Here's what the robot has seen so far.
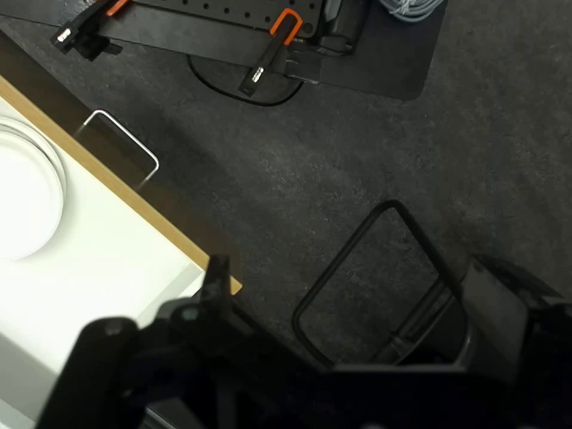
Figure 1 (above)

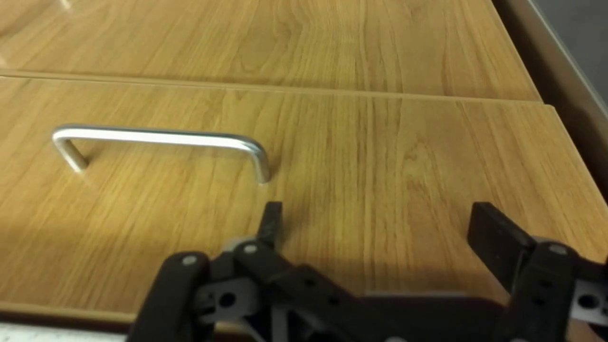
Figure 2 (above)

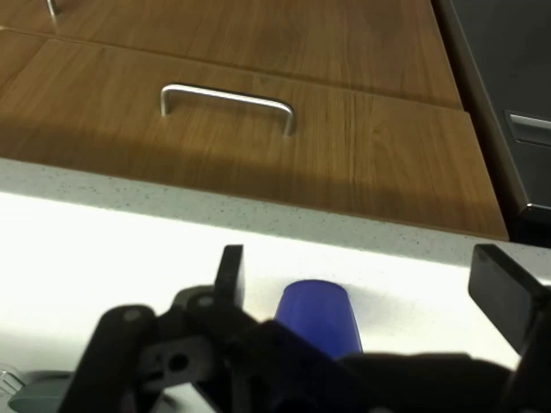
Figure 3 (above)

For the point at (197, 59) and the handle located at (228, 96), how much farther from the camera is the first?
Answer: approx. 6 cm
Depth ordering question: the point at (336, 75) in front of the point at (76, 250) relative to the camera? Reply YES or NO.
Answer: NO
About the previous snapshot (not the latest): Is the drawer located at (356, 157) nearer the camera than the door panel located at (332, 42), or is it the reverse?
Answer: the drawer
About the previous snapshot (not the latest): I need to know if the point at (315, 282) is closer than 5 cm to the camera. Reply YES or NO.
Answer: NO
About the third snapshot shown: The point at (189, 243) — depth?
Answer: approx. 28 cm
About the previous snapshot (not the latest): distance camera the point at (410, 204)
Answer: approx. 18 cm
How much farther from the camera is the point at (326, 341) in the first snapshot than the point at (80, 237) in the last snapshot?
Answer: 119 cm
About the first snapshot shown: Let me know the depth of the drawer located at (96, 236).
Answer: approx. 62 cm
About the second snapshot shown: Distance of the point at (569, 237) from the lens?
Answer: approx. 17 cm
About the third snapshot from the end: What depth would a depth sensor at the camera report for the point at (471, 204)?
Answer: approx. 140 cm
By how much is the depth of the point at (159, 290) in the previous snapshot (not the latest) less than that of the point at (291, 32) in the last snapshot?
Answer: 38 cm
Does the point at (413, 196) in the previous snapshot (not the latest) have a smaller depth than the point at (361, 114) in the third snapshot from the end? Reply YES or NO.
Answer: YES
